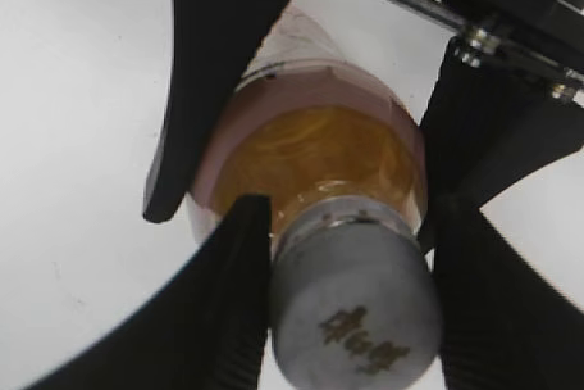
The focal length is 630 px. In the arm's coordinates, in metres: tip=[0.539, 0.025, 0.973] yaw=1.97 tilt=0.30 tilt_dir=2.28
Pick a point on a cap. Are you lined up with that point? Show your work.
Cap: pixel (356, 318)
Where the gripper would land: (355, 246)
Offset right in the picture ≈ -0.006 m
Offset up in the picture ≈ -0.001 m
Picture right, in the arm's axes = (cos(yaw), sin(yaw)) = (cos(1.97), sin(1.97)) = (-0.389, 0.921)
Picture up, in the arm's axes = (-sin(yaw), cos(yaw)) = (-0.921, -0.389)
Move = offset right * picture right + offset up * picture up = -0.006 * (-0.389, 0.921) + (-0.001) * (-0.921, -0.389) = (0.003, -0.005) m
Target = tip + move = (0.539, 0.025) + (0.003, -0.005) = (0.542, 0.020) m
Length of the move = sqrt(0.003^2 + (-0.005)^2) = 0.006 m
Lined up (within 0.02 m)? 0.006 < 0.02, so yes
